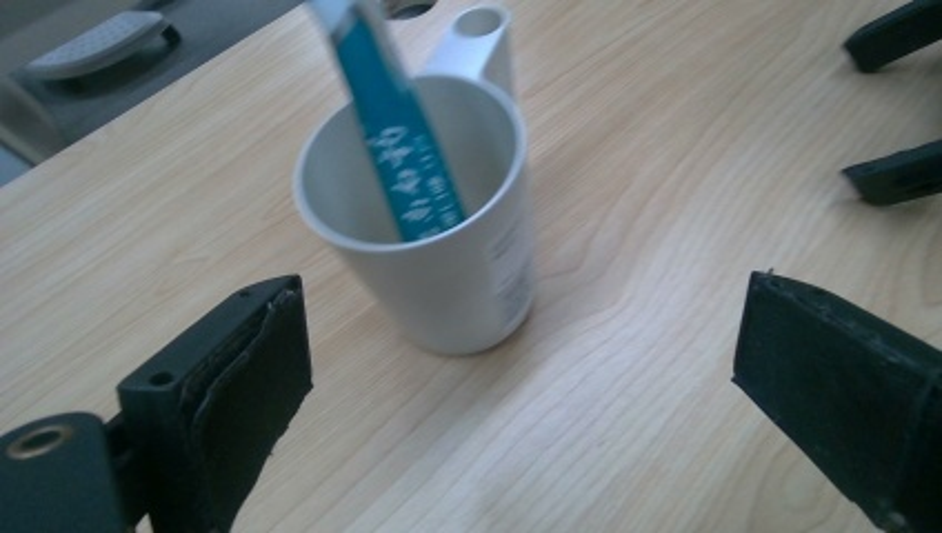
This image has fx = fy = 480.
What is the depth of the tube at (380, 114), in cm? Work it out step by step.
Physical span ≈ 1.9 cm
Edge pixels: (358, 123), (416, 100)
Span in pixels = √((416 - 358)² + (123 - 100)²) = 62 px
Depth = focal length × physical span / span in pixels = 480 × 1.9 / 62 = 14.7 cm
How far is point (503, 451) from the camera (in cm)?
19.7
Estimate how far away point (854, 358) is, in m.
0.068
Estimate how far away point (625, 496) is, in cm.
18.1
